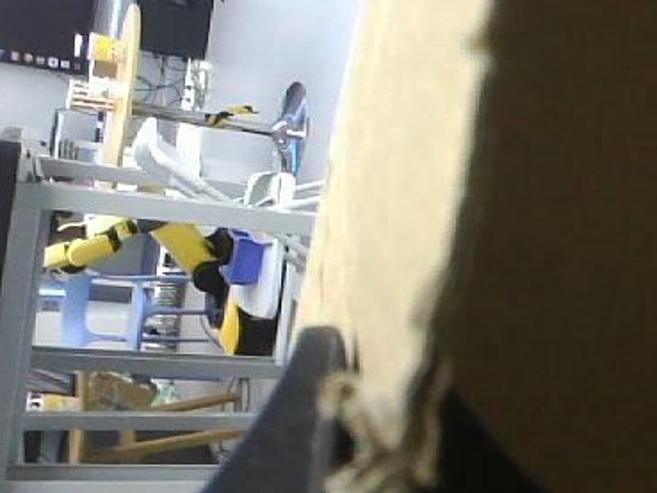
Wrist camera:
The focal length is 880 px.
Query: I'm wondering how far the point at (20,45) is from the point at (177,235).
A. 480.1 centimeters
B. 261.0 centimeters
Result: B. 261.0 centimeters
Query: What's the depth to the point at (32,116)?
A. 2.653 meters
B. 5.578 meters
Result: B. 5.578 meters
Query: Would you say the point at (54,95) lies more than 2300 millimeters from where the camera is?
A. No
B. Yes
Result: B. Yes
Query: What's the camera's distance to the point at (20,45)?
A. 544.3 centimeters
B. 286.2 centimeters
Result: A. 544.3 centimeters
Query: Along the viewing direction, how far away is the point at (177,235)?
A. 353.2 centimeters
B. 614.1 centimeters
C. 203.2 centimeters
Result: A. 353.2 centimeters
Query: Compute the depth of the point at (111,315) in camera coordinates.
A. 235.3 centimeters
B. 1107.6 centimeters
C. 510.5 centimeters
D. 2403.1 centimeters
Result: C. 510.5 centimeters
